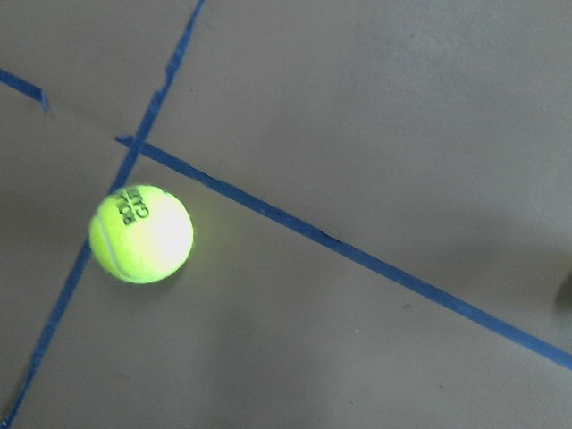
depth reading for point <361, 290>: 31.7 centimeters
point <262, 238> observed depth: 32.3 centimeters
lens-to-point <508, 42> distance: 30.6 centimeters
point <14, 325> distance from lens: 34.2 centimeters
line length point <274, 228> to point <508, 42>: 22.3 centimeters
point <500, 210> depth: 30.7 centimeters
